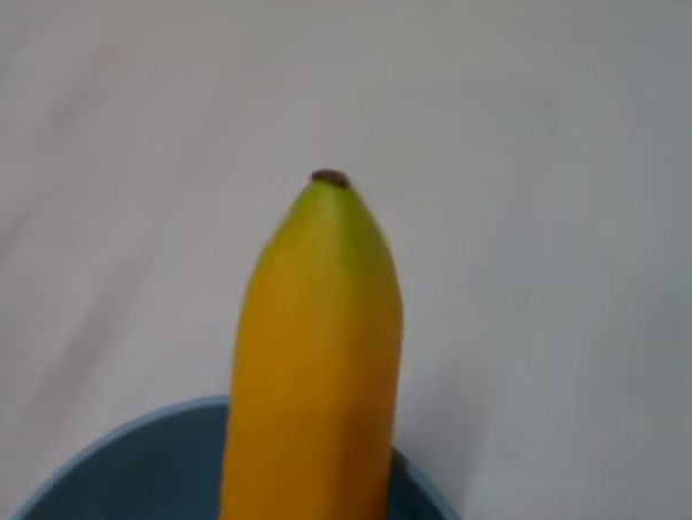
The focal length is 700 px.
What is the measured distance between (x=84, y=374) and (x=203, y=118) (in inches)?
5.10

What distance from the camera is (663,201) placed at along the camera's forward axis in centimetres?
26.4

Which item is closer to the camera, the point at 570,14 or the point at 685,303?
the point at 685,303

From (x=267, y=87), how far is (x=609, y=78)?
0.501ft

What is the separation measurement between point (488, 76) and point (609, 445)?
0.17 m

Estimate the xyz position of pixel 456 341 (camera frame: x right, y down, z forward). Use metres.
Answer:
(0.040, 0.030, 0.254)

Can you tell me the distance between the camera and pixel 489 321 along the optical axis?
256 millimetres

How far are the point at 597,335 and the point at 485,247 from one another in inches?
2.07

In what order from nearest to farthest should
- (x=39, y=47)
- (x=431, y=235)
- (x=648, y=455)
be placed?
(x=648, y=455)
(x=431, y=235)
(x=39, y=47)

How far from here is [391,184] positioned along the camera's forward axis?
293 mm

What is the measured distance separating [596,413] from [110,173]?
233mm

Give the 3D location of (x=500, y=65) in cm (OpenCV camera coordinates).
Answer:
(6.9, -8.6, 31.1)

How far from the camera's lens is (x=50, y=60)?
1.229 ft

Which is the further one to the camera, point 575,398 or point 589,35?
point 589,35

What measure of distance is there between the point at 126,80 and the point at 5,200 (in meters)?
0.08

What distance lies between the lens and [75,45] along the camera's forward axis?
0.38 metres

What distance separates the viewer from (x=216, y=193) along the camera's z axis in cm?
31.0

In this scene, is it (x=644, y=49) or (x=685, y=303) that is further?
(x=644, y=49)

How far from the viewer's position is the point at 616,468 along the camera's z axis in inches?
8.81

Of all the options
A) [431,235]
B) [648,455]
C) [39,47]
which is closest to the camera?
[648,455]

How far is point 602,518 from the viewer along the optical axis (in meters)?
0.22

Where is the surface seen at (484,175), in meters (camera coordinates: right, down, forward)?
(0.057, -0.035, 0.287)

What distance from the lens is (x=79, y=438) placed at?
0.26 meters
